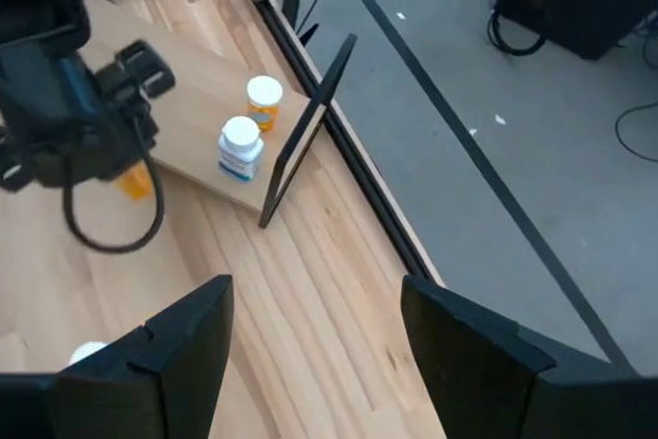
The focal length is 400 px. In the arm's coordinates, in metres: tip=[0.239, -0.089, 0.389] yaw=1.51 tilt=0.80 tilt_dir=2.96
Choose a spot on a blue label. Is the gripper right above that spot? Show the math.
Blue label: pixel (235, 167)
Going straight down, the gripper lands at: (249, 376)
Offset right in the picture ≈ -0.030 m
Offset up in the picture ≈ 0.238 m
Picture right, in the arm's axes = (cos(yaw), sin(yaw)) = (cos(1.51), sin(1.51)) = (0.061, 0.998)
Picture up, in the arm's axes = (-sin(yaw), cos(yaw)) = (-0.998, 0.061)
Move = offset right × picture right + offset up × picture up = -0.030 × (0.061, 0.998) + 0.238 × (-0.998, 0.061) = (-0.239, -0.015) m
Target = tip + move = (0.239, -0.089) + (-0.239, -0.015) = (0.000, -0.104) m
Length of the move = √((-0.239)² + (-0.015)²) = 0.239 m
Lined up (within 0.02 m)? 0.239 ≥ 0.02, so no
